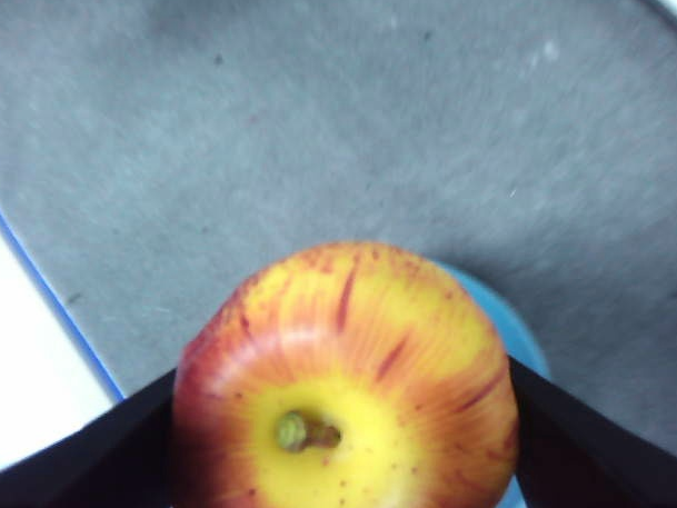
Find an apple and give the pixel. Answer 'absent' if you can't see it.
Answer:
column 345, row 386
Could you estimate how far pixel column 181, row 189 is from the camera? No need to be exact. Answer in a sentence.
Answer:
The estimated depth of pixel column 181, row 189 from the camera is 29 cm.
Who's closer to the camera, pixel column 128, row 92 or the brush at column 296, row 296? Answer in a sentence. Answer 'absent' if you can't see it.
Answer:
absent
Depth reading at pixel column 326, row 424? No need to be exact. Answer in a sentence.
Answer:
The camera sees pixel column 326, row 424 at a depth of 9 cm.
